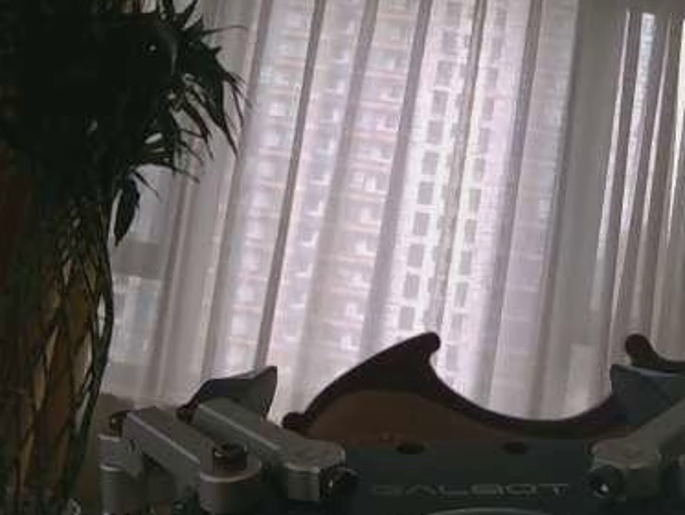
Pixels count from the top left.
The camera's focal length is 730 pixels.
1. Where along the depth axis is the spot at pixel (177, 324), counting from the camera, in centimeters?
approximately 255.2 cm
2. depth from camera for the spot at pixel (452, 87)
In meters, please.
approximately 2.484 m
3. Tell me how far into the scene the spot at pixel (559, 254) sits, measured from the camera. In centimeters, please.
approximately 243.9 cm
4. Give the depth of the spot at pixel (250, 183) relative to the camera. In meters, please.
approximately 2.531 m
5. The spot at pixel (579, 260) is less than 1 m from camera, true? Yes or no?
no
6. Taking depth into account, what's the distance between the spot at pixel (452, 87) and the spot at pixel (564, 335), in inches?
approximately 36.9 in
